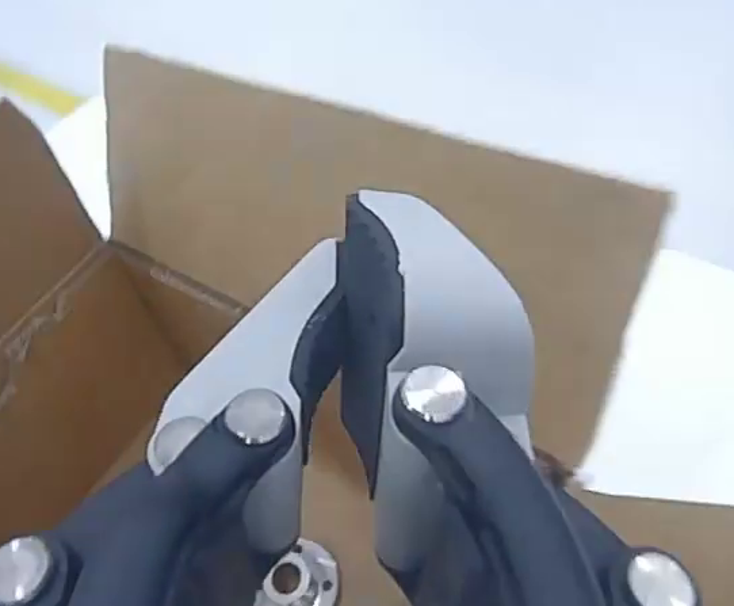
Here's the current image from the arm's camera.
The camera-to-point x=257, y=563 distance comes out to 0.09 m.
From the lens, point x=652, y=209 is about 0.22 m away.
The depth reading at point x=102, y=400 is 0.45 m.
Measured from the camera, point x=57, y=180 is 0.36 m away.
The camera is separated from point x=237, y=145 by 0.32 m.
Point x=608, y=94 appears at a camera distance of 1.50 m.
